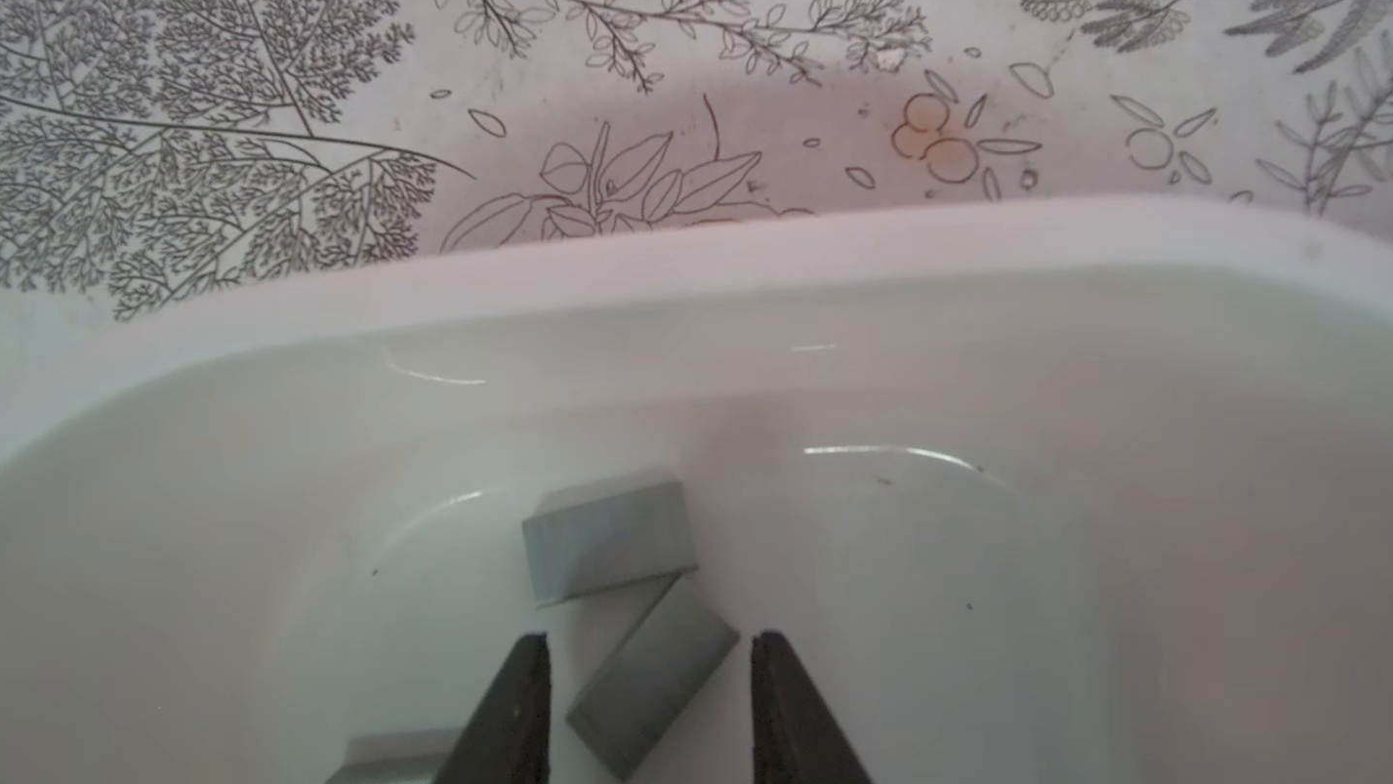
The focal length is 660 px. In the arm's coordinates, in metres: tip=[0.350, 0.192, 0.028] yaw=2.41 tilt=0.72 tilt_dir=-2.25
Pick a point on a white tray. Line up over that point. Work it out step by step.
White tray: pixel (738, 259)
Where the gripper would land: (645, 658)
Gap right in the picture ≈ 0.011 m
Gap up in the picture ≈ 0.041 m
Picture right, in the arm's axes = (cos(yaw), sin(yaw)) = (cos(2.41), sin(2.41)) = (-0.744, 0.668)
Picture up, in the arm's axes = (-sin(yaw), cos(yaw)) = (-0.668, -0.744)
Move = gap right × picture right + gap up × picture up = 0.011 × (-0.744, 0.668) + 0.041 × (-0.668, -0.744) = (-0.036, -0.023) m
Goal = tip + move = (0.350, 0.192) + (-0.036, -0.023) = (0.314, 0.169) m
Distance to move = √((-0.036)² + (-0.023)²) = 0.043 m
Lined up already (within 0.02 m)? 0.043 ≥ 0.02, so no
